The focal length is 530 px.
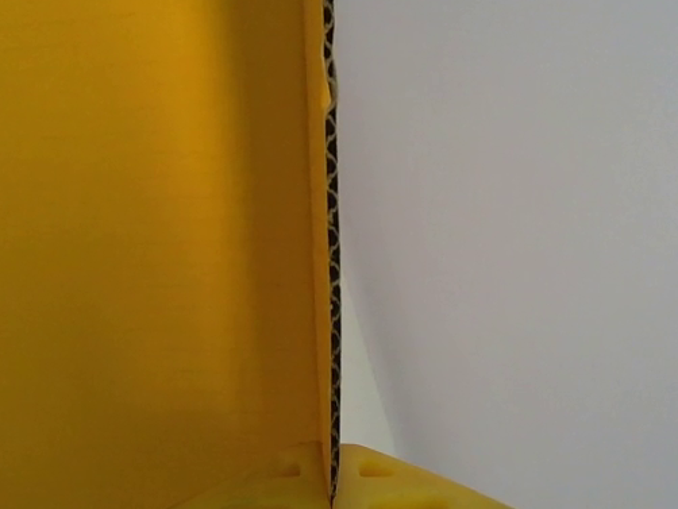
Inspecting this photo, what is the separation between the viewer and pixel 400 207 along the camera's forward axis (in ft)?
1.558

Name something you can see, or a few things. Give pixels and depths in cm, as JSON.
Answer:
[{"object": "paper box", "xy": [104, 218], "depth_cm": 11.0}]

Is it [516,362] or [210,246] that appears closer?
[210,246]

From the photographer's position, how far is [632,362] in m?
0.419

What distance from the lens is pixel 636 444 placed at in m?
0.432

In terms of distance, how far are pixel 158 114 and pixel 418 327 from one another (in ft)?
1.345

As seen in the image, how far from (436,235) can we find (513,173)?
83 mm

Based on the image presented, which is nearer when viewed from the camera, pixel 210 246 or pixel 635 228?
pixel 210 246

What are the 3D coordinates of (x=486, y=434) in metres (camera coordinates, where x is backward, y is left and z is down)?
(-0.482, -0.135, 0.165)

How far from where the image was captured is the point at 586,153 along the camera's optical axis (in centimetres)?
40.0

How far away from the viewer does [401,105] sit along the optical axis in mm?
454

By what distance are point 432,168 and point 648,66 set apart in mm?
168

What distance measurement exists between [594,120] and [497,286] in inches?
5.84

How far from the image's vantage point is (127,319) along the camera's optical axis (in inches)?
4.44

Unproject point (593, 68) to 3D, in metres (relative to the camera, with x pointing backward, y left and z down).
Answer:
(-0.387, -0.183, -0.134)

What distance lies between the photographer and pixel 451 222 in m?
0.459

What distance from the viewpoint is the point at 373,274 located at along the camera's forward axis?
500 mm

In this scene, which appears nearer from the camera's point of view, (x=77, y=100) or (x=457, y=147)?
(x=77, y=100)
